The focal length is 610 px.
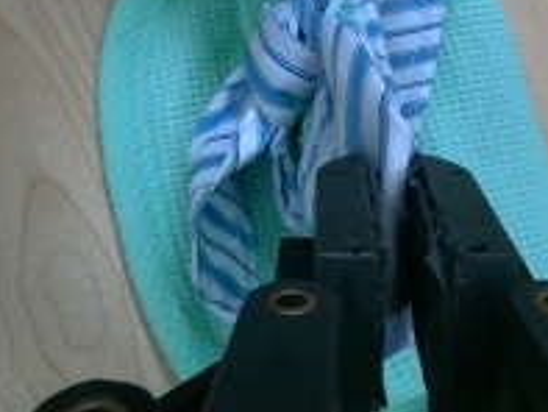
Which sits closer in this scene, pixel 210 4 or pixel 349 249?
pixel 349 249

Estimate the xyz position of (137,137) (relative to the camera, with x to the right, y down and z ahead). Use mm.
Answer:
(-35, -18, 163)

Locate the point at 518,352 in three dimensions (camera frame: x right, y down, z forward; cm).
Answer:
(2.6, 1.5, 6.3)

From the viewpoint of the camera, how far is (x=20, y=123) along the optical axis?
162 millimetres

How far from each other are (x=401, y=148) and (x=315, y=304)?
0.095ft

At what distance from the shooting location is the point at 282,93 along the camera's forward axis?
10.6 cm

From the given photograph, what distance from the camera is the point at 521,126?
0.17 metres

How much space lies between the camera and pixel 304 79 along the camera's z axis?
0.10m

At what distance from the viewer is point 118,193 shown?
0.521 ft

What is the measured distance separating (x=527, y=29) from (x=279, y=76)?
5.28 inches

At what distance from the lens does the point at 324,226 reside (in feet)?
0.25

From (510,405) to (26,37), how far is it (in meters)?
0.15

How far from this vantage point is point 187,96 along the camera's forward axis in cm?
16.9

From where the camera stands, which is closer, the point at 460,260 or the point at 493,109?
the point at 460,260

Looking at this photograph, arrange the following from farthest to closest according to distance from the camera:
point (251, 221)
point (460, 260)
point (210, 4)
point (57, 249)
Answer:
point (210, 4)
point (57, 249)
point (251, 221)
point (460, 260)

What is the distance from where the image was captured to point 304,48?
0.10 m

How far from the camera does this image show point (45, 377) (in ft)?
0.48

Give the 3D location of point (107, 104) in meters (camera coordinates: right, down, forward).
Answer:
(-0.044, -0.027, 0.164)

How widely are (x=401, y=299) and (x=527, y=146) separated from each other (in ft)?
0.34

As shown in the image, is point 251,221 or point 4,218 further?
point 4,218

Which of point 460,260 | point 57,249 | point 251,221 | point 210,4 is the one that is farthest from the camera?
point 210,4
